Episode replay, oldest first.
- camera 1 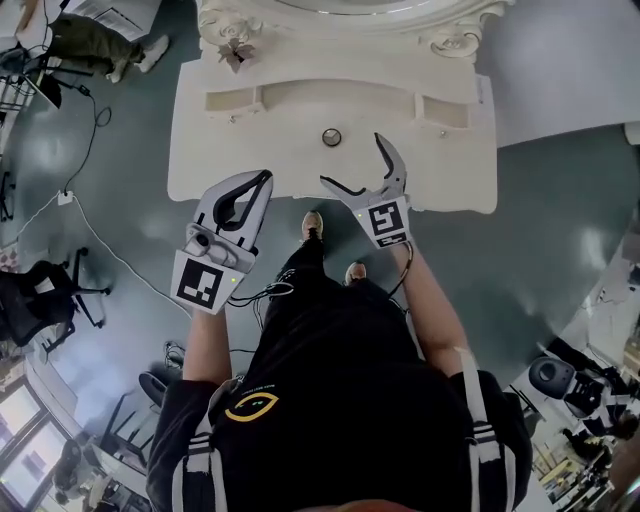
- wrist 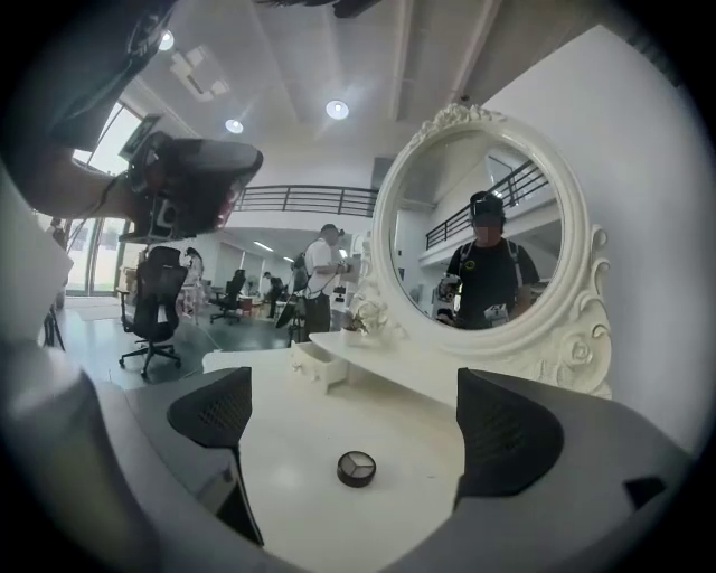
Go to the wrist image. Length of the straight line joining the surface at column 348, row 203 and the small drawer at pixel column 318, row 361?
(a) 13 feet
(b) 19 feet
a
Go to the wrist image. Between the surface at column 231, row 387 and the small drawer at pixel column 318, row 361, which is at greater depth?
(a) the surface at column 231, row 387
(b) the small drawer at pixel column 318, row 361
b
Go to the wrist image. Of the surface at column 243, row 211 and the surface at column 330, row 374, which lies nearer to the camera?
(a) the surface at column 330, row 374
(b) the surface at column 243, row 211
a
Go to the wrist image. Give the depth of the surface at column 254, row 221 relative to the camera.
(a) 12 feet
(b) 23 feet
a
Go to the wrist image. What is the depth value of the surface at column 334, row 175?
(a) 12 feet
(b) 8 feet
a
